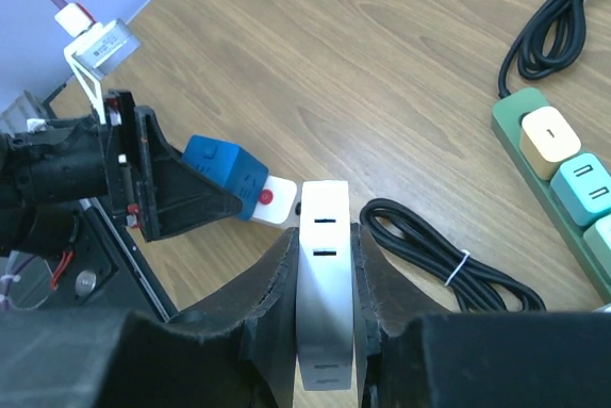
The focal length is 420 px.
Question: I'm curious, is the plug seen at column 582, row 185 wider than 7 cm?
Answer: no

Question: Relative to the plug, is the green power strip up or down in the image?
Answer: up

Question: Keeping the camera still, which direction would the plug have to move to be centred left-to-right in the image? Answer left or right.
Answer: left

